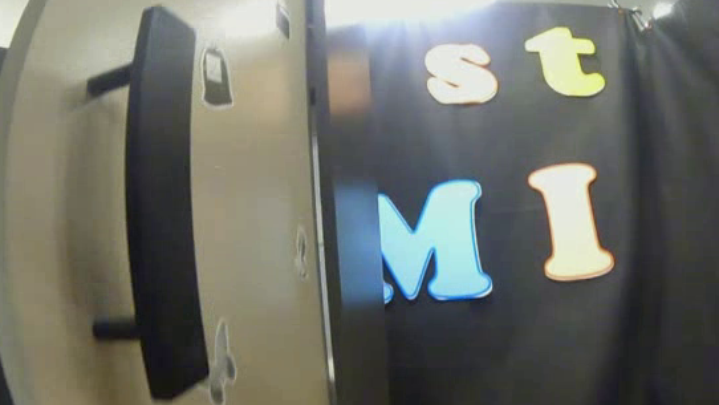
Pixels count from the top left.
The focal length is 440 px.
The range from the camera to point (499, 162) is 93.8 centimeters.
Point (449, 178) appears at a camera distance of 95.1 centimeters.
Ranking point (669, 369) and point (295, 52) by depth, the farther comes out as point (669, 369).
